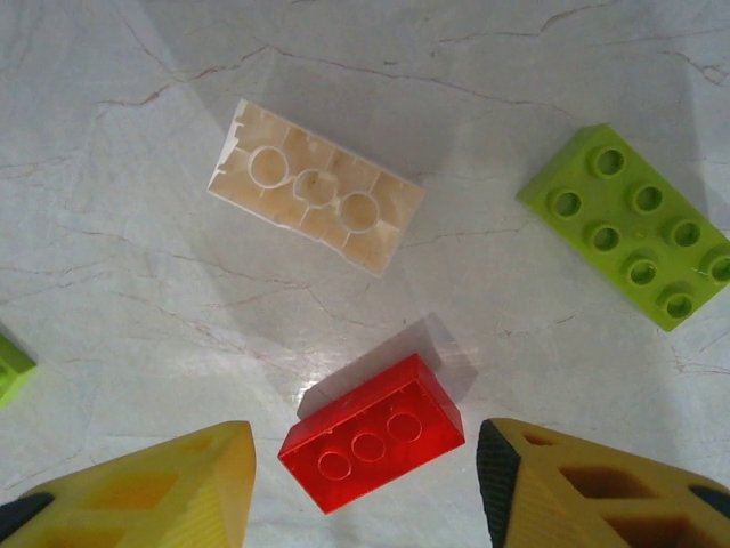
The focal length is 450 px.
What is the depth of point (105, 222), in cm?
17.8
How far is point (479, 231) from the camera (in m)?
0.162
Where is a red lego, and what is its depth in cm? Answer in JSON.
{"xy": [399, 421], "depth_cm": 16.2}
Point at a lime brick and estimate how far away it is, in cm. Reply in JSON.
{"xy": [597, 193], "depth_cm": 13.6}
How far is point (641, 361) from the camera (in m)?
0.167
